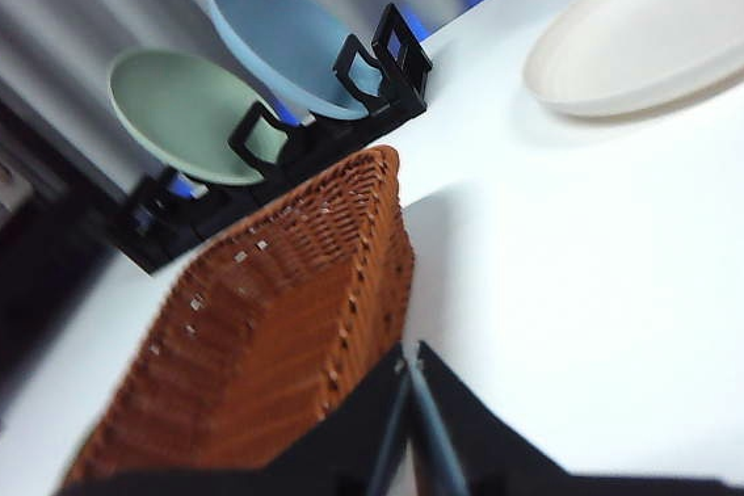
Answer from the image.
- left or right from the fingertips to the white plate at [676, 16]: right
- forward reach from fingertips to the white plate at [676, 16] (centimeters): 32
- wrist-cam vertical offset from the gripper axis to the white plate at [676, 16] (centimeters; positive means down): -7
